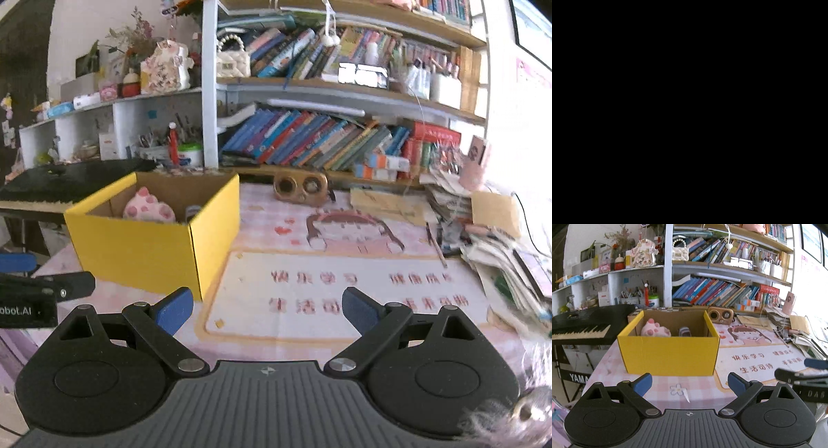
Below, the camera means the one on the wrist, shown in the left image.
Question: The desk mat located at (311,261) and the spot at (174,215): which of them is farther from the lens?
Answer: Farther: the spot at (174,215)

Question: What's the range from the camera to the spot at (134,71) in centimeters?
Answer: Somewhere near 73.5 centimetres.

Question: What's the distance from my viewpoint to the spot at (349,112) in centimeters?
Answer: It's roughly 72.9 centimetres from the lens.

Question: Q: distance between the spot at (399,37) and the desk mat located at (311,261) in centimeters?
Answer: roughly 78.7 centimetres

